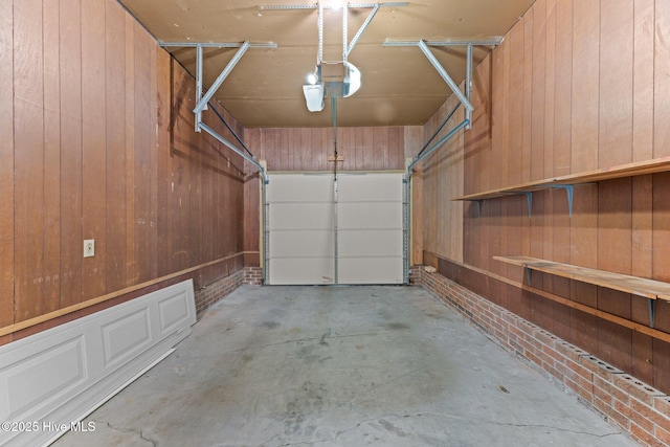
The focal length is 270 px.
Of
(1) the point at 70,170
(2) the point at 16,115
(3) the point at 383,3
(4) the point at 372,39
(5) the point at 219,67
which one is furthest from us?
(5) the point at 219,67

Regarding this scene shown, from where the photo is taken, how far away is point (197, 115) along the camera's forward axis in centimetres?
275

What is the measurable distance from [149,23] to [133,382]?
113 inches

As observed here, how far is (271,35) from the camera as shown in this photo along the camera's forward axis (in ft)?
8.02

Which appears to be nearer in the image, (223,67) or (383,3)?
(383,3)

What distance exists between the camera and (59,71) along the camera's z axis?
165 centimetres

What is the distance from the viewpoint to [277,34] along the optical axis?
2.43 meters

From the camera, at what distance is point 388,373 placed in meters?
2.10

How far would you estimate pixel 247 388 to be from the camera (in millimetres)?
1916

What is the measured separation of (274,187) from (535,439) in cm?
451

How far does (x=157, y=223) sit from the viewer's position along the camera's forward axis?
2.60 meters

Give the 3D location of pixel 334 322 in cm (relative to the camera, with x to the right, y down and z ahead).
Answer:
(-1, 115, 314)

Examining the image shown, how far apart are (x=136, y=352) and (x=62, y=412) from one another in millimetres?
561

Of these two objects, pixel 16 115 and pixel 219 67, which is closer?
pixel 16 115

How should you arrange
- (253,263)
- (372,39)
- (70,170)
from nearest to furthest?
(70,170), (372,39), (253,263)

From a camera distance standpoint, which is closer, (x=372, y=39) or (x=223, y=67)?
(x=372, y=39)

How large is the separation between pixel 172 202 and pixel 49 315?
4.77 feet

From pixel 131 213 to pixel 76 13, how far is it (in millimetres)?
1361

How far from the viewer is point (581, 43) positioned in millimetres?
1705

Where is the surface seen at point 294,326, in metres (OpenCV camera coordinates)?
(-0.45, 1.15, 3.05)

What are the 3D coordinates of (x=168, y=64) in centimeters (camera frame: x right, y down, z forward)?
(-167, -160, 273)

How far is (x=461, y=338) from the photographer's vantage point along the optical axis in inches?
107

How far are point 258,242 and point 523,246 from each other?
4.13 meters
